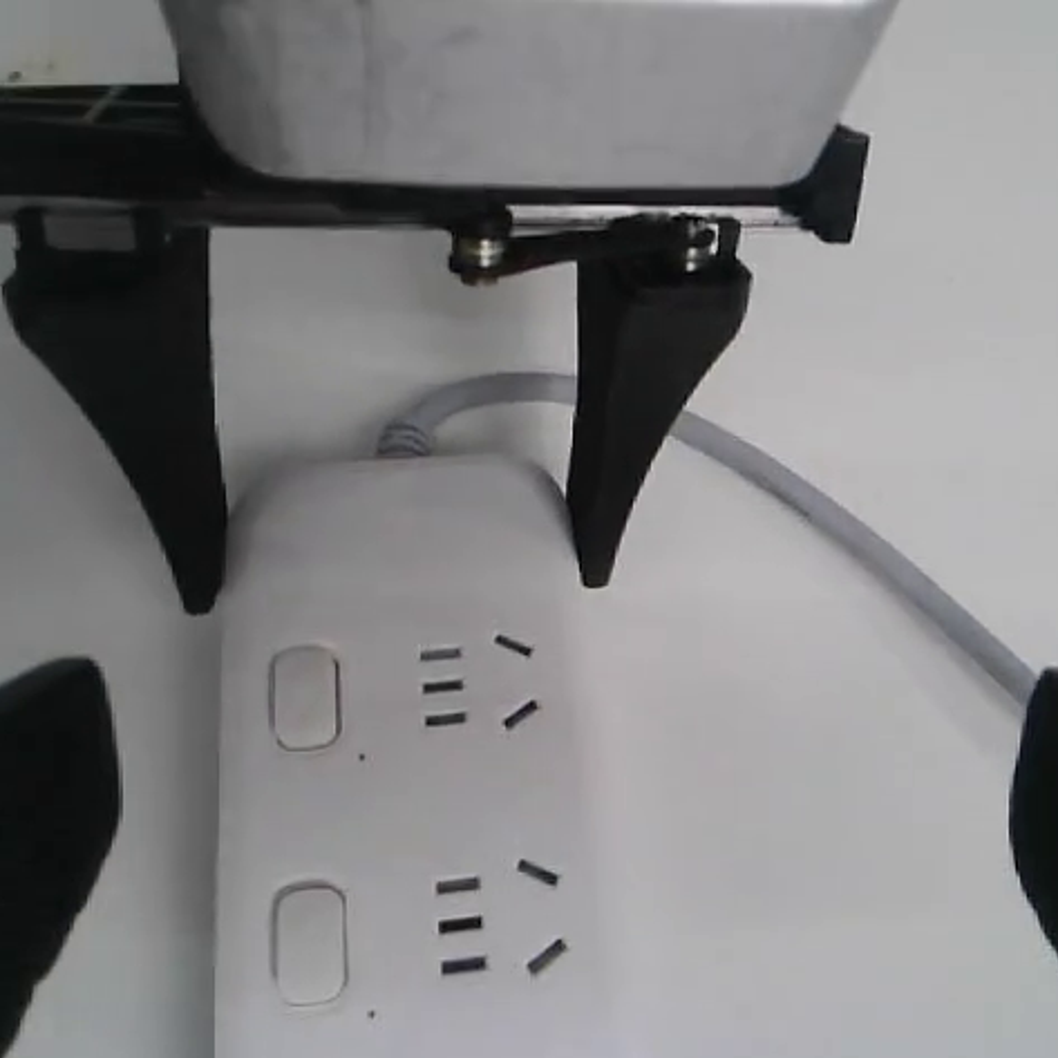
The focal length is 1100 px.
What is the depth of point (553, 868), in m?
0.201
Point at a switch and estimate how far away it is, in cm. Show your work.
Position in the image: (303, 672)
Edge pixels: (305, 647), (305, 750)
Apparent size = 750 − 647 = 103 px
Actual size ≈ 2.0 cm
Depth = focal length × actual size / apparent size = 1100 × 2.0 / 103 = 21.4 cm
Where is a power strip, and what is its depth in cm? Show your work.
Position in the image: (408, 884)
Edge pixels: (222, 766), (587, 766)
Apparent size = 587 − 222 = 365 px
Actual size ≈ 6.8 cm
Depth = focal length × actual size / apparent size = 1100 × 6.8 / 365 = 20.5 cm
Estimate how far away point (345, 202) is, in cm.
17.8
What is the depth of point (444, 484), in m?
0.235
